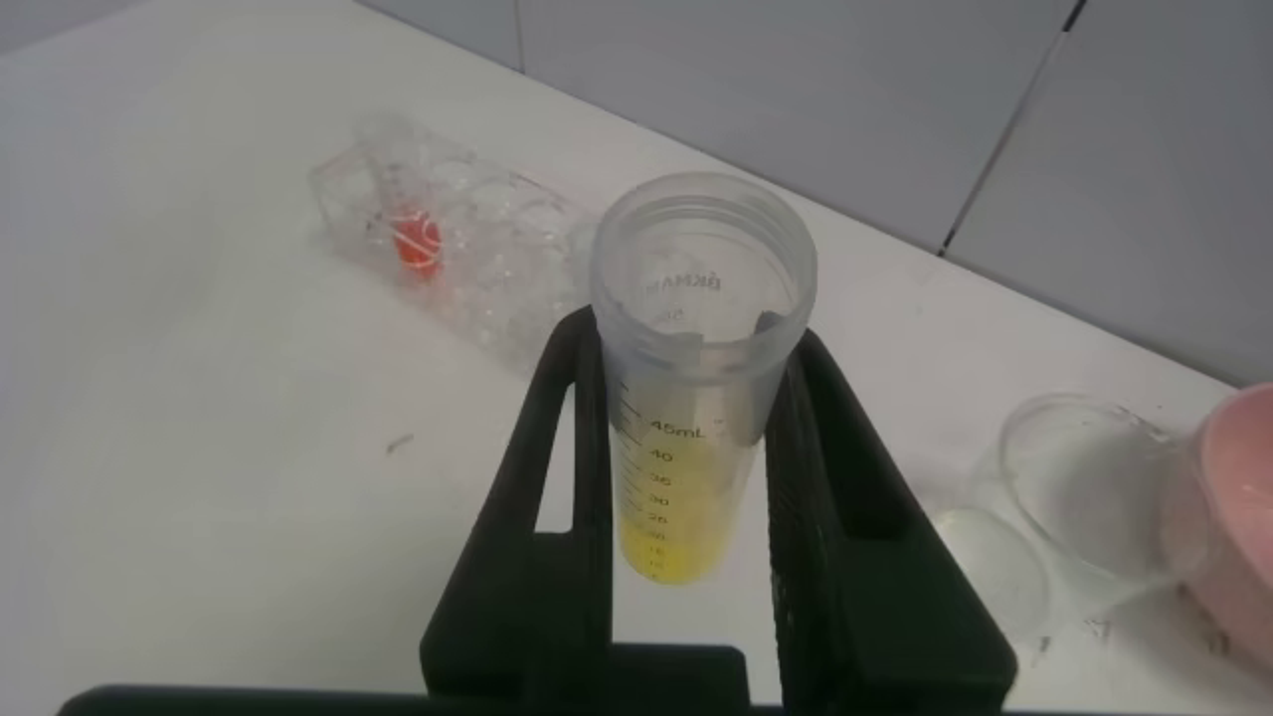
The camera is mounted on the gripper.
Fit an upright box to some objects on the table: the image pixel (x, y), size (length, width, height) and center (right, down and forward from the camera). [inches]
clear plastic packaging: [492, 253]; [10.3, 3.4, 4.7]; [-5.8, -4.5, 16.5] in

